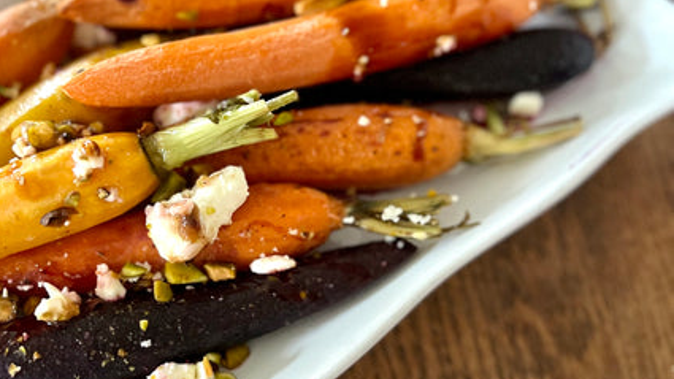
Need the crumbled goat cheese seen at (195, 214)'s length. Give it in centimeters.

around 2.8 centimeters

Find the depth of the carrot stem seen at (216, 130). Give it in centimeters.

It's 33.9 centimeters away.

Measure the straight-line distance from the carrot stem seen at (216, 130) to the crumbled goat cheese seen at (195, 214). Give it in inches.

That's roughly 0.8 inches.

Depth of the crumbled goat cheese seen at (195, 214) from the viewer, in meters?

The depth is 0.337 meters.

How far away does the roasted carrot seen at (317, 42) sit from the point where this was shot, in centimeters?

It's about 36.8 centimeters away.

